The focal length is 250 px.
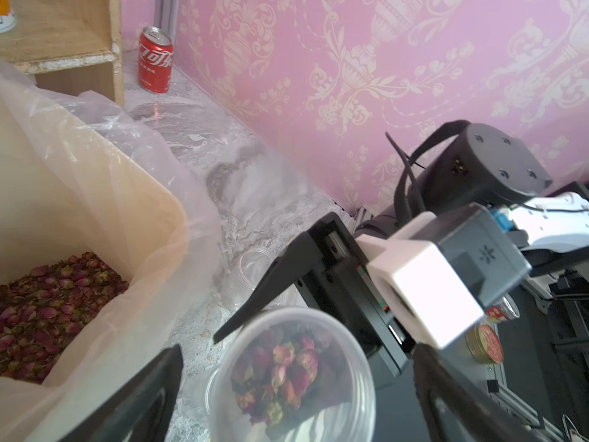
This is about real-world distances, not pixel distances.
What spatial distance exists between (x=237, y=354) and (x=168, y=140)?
1.891 feet

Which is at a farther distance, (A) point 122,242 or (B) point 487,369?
(B) point 487,369

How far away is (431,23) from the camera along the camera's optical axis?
465 millimetres

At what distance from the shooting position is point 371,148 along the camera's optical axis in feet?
2.149

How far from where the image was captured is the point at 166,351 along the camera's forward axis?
0.088 m

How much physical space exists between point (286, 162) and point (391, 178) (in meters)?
0.296

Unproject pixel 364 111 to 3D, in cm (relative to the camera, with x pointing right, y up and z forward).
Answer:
(17.4, 25.4, 61.0)

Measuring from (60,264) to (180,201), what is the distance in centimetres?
26.5

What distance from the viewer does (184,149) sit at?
0.563m

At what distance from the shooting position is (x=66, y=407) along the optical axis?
128mm

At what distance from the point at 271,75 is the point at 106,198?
1.832 ft

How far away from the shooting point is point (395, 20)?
48.5 centimetres

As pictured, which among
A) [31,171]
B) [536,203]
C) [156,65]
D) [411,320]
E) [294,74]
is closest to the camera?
[411,320]

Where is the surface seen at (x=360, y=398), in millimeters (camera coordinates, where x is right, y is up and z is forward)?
(22, -55, 83)

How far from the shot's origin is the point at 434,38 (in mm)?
477

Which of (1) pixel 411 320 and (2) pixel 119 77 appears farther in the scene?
(2) pixel 119 77

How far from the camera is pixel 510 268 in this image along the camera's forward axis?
8.7 cm

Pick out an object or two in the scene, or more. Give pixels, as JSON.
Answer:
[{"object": "clear bag", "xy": [62, 172]}]
